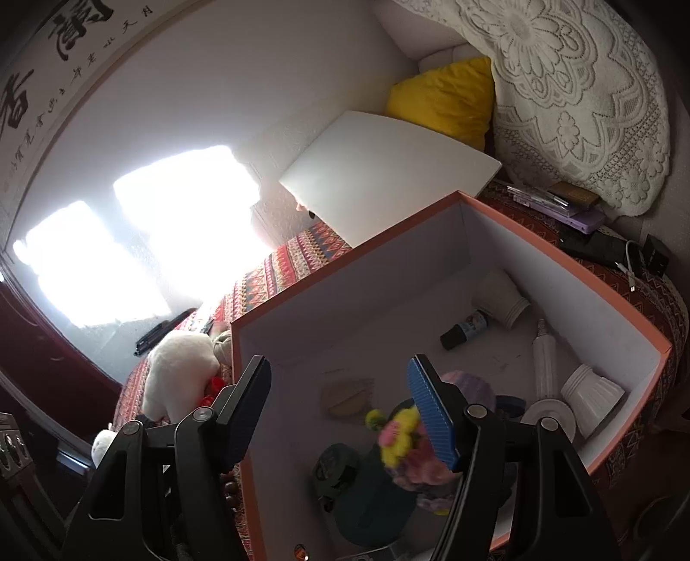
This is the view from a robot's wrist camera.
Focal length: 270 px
Prompt: Please report the distance between the lens and pixel <519, 153>. I need it in cm. Roughly is fine. Number only.
Response: 42

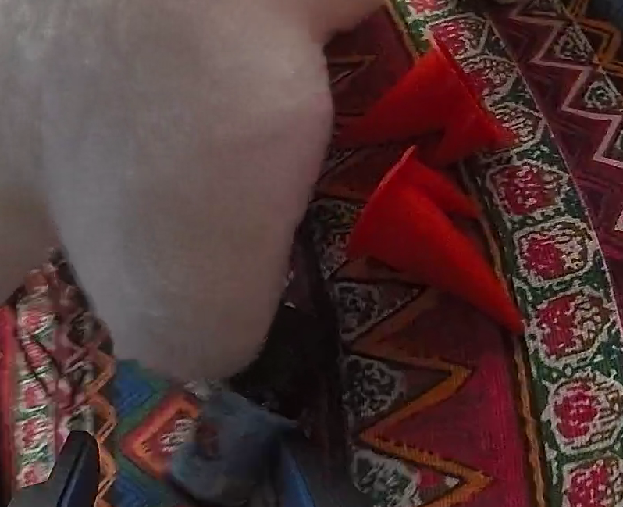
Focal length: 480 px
Prompt: Please report the distance between the lens and pixel <143, 473>. I need it in cm. Roughly is fine. Number only.
Response: 15

